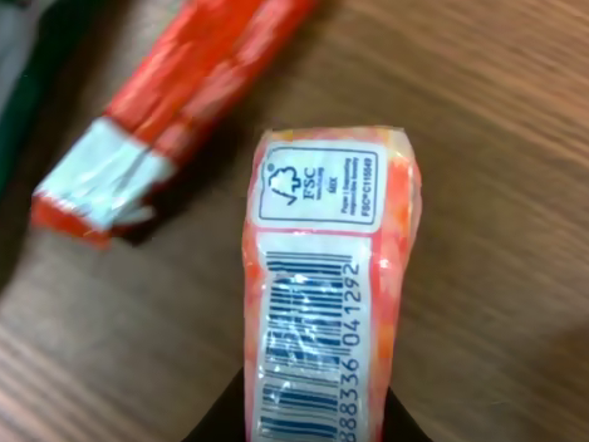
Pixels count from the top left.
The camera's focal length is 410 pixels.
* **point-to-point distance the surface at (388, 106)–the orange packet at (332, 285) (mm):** 70
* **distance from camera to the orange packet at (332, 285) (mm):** 64
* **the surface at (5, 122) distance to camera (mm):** 110
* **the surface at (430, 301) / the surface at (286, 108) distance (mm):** 67
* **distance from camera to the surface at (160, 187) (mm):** 106
